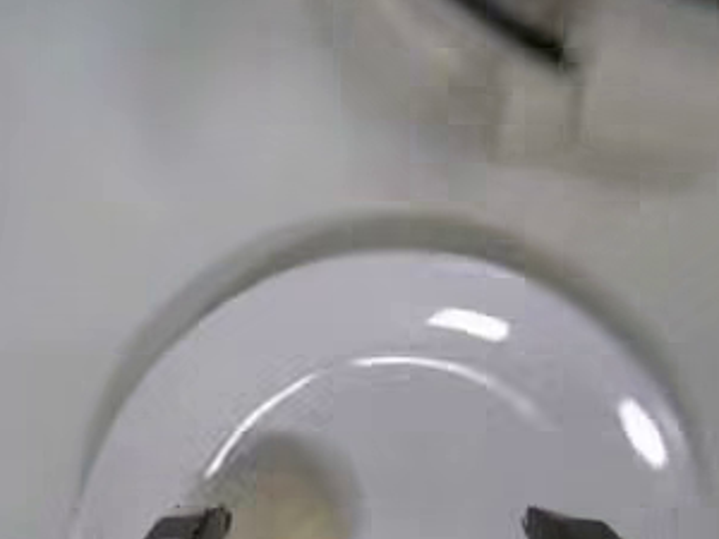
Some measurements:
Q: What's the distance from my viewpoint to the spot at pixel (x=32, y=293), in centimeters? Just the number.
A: 39.1
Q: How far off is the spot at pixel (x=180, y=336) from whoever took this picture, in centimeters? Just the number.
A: 37.1
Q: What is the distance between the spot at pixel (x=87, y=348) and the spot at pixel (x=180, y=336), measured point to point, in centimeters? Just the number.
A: 5.5
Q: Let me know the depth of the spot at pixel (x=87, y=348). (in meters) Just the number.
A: 0.390
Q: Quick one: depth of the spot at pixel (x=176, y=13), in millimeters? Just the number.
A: 421
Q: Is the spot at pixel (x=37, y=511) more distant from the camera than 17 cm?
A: Yes
